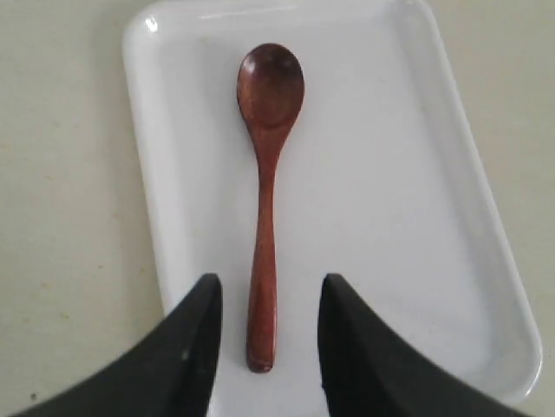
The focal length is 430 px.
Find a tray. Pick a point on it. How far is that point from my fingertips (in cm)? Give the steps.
Where the fingertips would meet: pixel (273, 304), depth: about 12.0 cm
Tray: pixel (384, 200), depth: about 26.3 cm
Ahead = object depth - fingertip depth = 26.3 - 12.0 = 14.3 cm
Right of the fingertips: about 6.7 cm
Down from the fingertips: about -2.6 cm
Straight-line distance = sqrt(ahead^2 + right^2 + down^2) = sqrt(14.3^2 + 6.7^2 + (-2.6)^2) = 16.0 cm
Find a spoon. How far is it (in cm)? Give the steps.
Position in the image: (270, 82)
Edges: (270, 43), (270, 368)
Size in pixels = 368 - 43 = 325 px
Real size: about 18.3 cm
Distance = focal length * real size / size in pixels = 430 * 18.3 / 325 = 24.2 cm
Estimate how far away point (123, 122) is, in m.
0.253
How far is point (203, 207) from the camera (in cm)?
24.6
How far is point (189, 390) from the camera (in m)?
0.073
